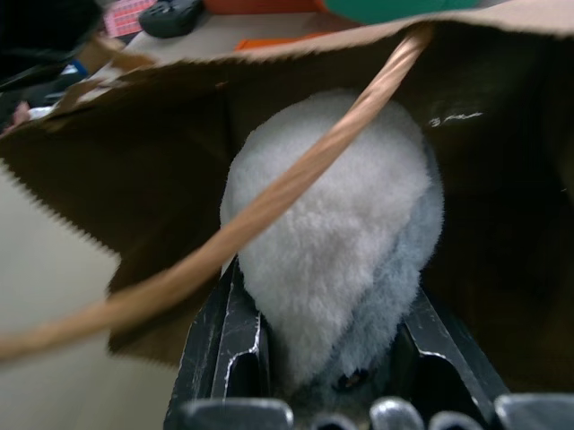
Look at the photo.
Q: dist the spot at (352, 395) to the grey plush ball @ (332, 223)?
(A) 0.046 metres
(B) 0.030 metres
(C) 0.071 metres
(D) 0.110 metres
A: (B)
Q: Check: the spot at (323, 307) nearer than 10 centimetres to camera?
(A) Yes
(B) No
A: (A)
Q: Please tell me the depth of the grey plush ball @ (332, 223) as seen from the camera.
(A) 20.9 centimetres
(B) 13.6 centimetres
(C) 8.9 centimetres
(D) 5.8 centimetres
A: (D)
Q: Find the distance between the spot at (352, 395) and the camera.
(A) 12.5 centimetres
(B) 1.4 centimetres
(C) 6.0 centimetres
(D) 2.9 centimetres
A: (C)
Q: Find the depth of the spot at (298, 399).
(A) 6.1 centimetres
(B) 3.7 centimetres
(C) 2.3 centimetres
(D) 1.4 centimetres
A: (A)
